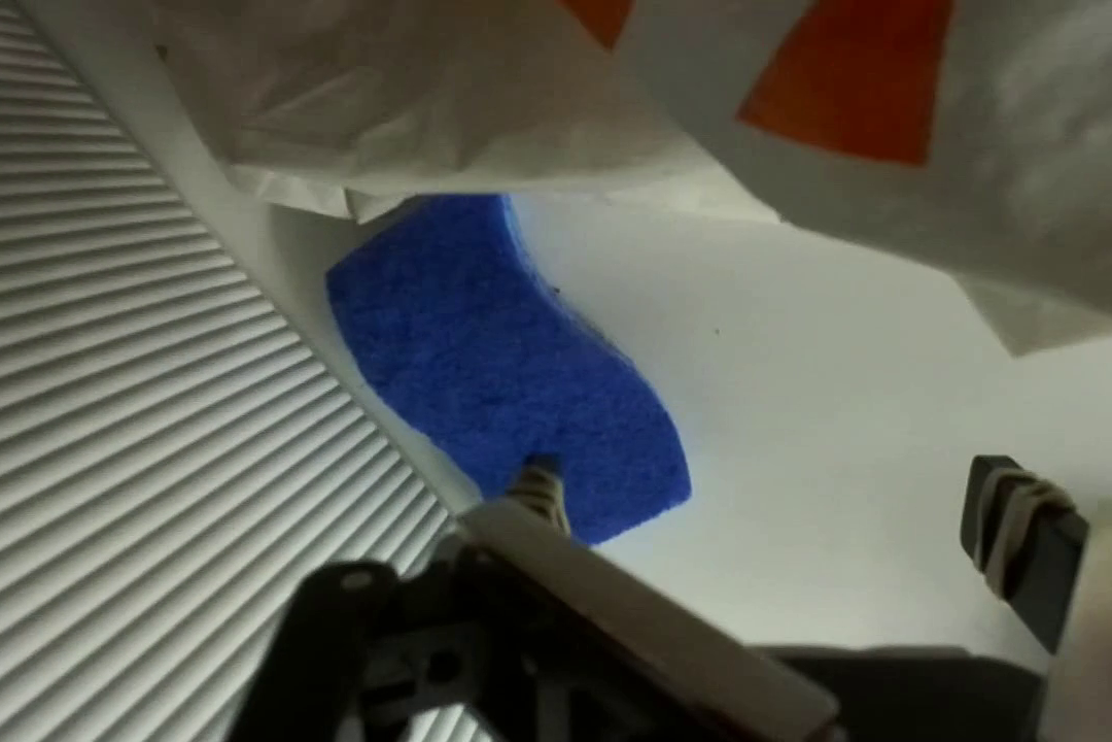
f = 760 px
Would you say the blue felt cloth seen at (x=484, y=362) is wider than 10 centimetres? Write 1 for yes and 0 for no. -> 0
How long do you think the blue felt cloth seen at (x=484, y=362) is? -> I make the blue felt cloth seen at (x=484, y=362) about 11.4 centimetres.
